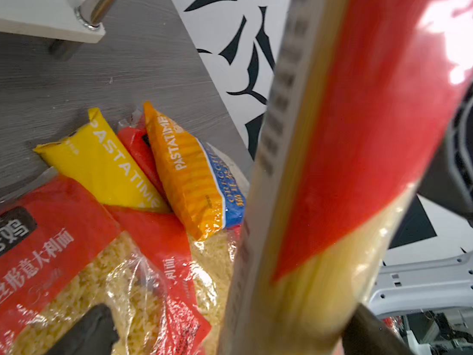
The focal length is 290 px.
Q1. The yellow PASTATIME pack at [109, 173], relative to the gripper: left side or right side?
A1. left

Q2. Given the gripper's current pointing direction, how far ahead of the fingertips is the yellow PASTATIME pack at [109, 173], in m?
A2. 0.223

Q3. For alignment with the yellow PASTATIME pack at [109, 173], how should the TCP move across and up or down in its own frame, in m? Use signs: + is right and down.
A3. -0.127, 0.074

